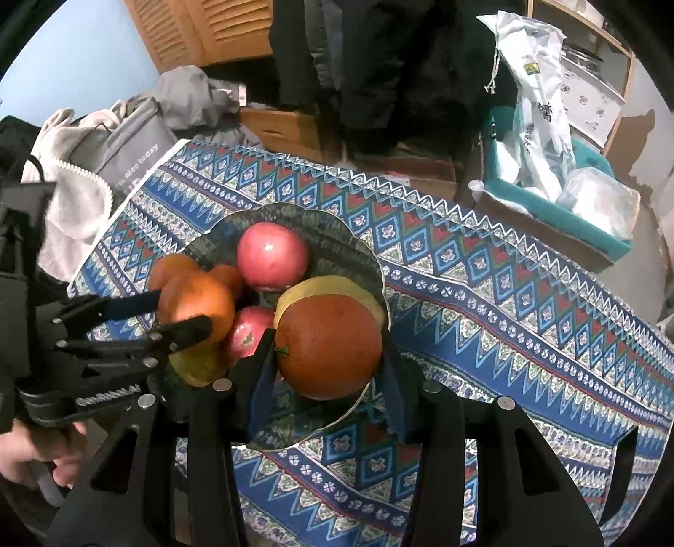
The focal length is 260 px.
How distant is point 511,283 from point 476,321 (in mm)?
64

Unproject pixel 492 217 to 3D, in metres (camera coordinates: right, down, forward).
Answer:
(0.188, -0.062, 0.247)

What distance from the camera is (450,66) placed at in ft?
1.089

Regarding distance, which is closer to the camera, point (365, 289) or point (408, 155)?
point (365, 289)

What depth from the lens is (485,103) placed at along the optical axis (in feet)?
1.142

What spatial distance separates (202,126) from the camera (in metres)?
0.664

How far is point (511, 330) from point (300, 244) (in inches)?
8.91

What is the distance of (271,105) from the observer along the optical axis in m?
0.763

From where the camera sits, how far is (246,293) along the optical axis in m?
0.268

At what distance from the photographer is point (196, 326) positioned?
151 mm

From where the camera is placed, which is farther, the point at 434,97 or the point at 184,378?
the point at 434,97

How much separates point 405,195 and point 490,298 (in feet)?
0.492

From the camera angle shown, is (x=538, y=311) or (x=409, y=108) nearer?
(x=538, y=311)

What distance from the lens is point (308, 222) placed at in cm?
26.5

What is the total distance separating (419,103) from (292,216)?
16.27 inches

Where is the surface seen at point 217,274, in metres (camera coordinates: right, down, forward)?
(-0.112, 0.003, 0.252)

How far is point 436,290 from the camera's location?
23.4cm

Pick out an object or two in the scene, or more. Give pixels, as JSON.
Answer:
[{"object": "white towel", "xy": [76, 202]}, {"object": "teal bin", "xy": [590, 219]}]
